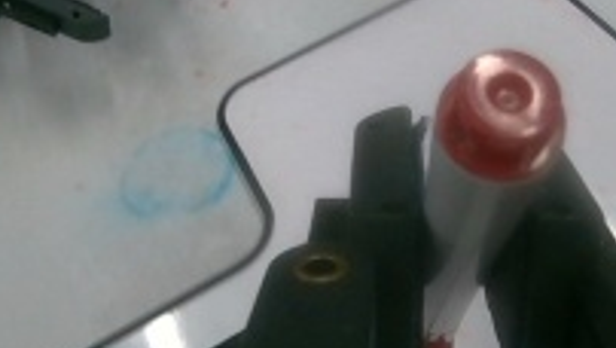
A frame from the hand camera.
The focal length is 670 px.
Tell me whether the spot at <346, 291> is closer to the camera than the spot at <263, 111>. Write 1 for yes and 0 for no.
1
I'd like the distance from the camera to the spot at <178, 294>.
24.7 centimetres
Tell me the distance between the camera and the red-capped white marker near <480, 193>.
7.2 centimetres
